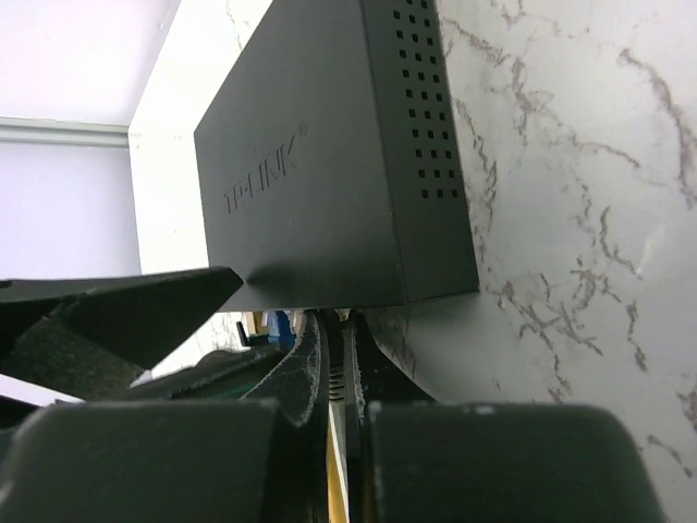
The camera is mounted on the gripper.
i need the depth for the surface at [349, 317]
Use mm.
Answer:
135
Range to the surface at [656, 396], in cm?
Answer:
7.7
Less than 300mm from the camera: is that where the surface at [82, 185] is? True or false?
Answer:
false
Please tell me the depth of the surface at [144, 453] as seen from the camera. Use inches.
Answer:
1.3
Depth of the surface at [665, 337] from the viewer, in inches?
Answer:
2.9
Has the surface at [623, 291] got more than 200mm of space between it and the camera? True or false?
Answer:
false
